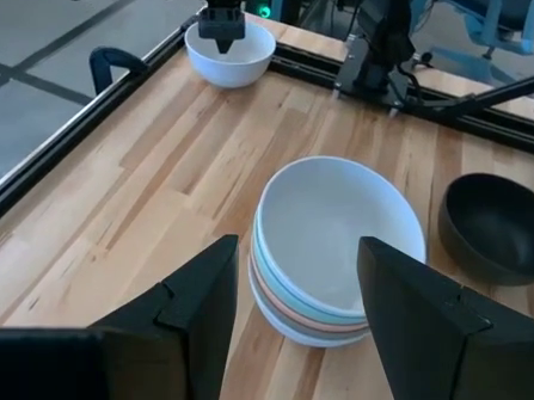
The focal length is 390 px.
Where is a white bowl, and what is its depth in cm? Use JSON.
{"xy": [232, 71], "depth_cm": 61.7}
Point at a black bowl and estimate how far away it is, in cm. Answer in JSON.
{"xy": [504, 237], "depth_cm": 51.2}
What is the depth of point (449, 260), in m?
0.505
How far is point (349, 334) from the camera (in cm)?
32.6
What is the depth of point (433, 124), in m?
0.698
